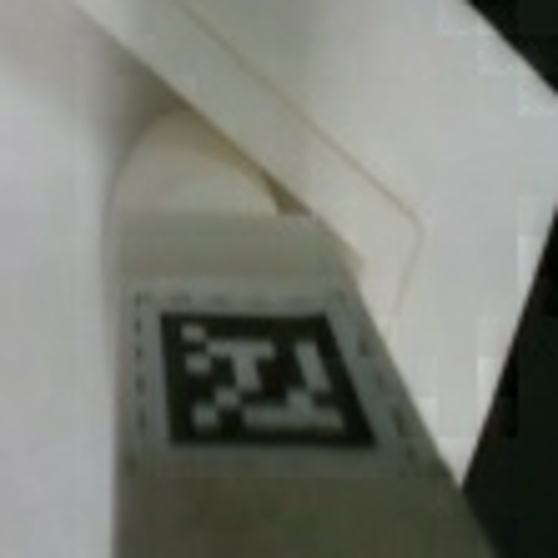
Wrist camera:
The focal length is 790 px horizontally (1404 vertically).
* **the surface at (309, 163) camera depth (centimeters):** 13
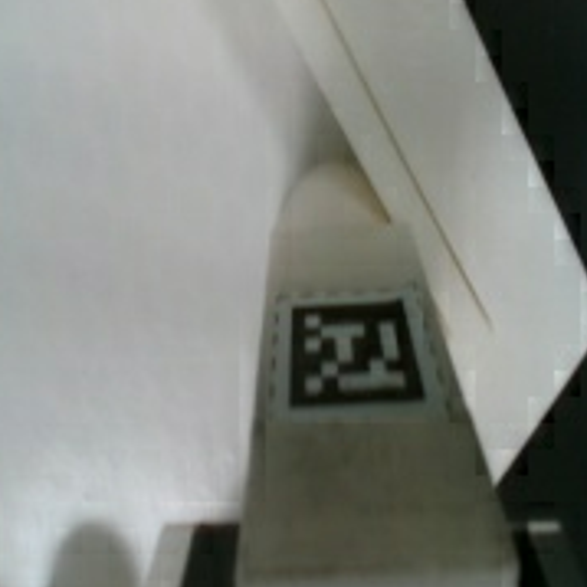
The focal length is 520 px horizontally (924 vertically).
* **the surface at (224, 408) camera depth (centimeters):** 16
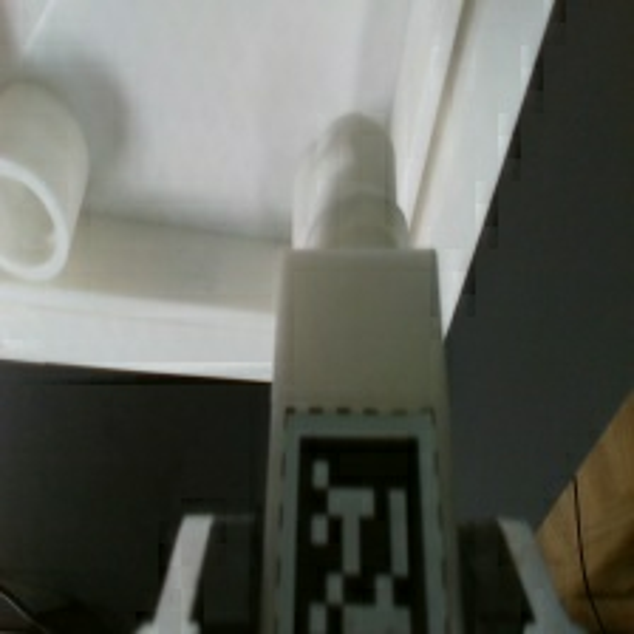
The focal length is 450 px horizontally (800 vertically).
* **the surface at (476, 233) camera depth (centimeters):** 17
